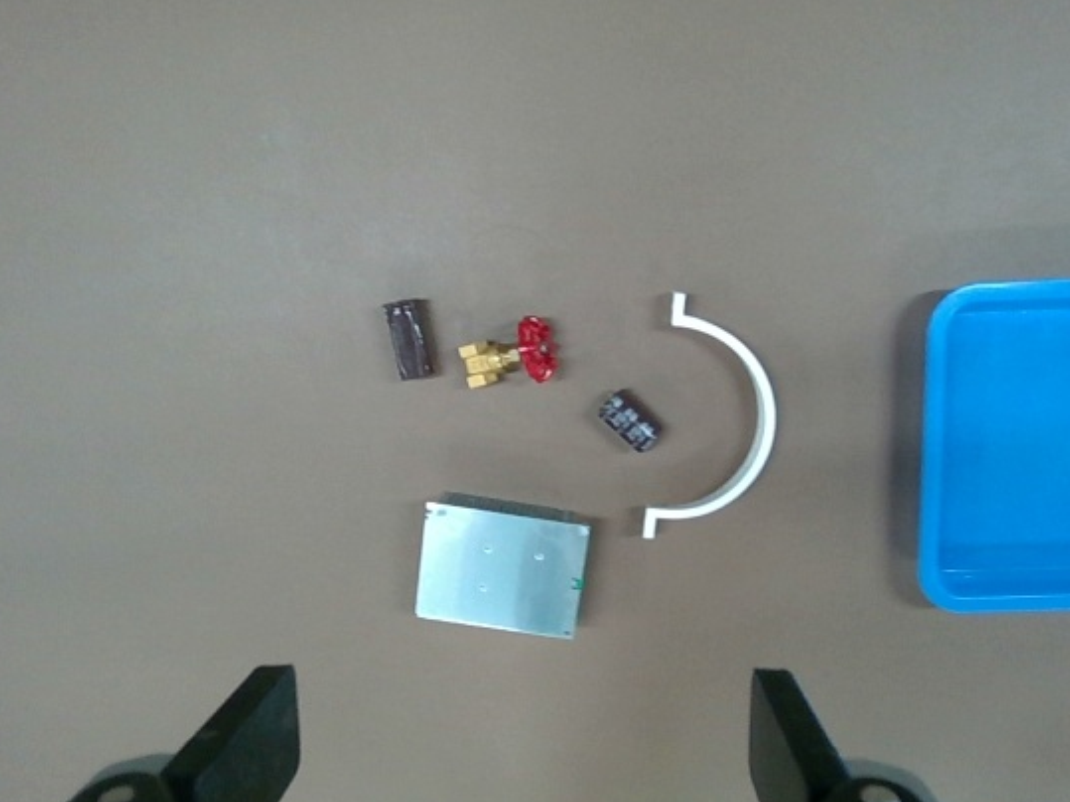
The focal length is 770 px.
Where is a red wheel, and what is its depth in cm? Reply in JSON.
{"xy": [536, 348], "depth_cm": 58.5}
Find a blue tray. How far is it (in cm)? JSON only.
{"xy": [1063, 401], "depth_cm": 61.8}
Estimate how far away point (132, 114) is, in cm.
60.2
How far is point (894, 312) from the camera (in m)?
0.611
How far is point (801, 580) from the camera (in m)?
0.652
